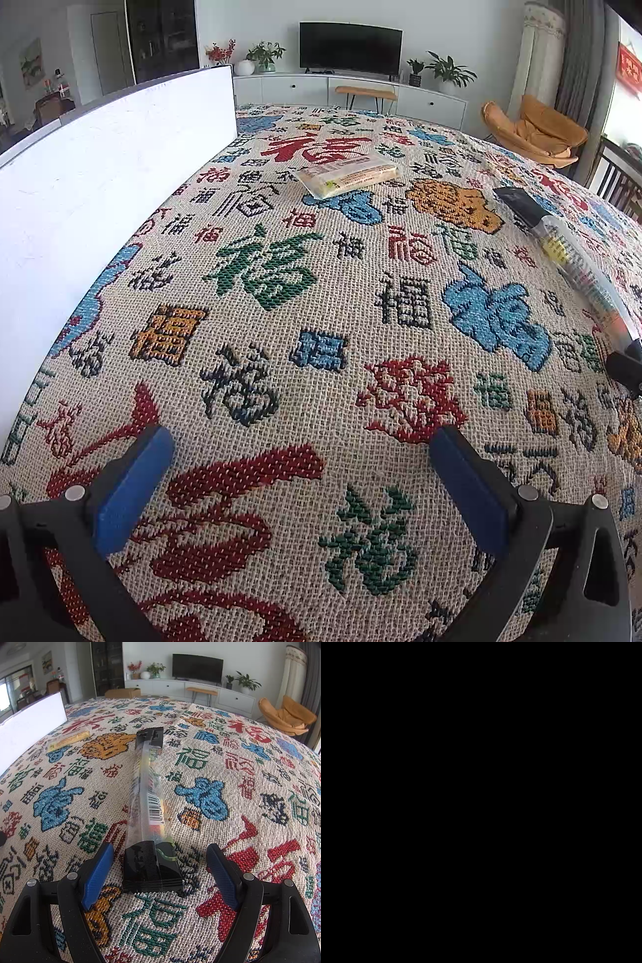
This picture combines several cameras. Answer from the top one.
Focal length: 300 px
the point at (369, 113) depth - 451 mm
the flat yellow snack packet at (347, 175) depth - 217 mm
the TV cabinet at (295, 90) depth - 2103 mm
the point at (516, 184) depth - 306 mm
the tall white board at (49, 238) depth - 109 mm
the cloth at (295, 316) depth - 144 mm
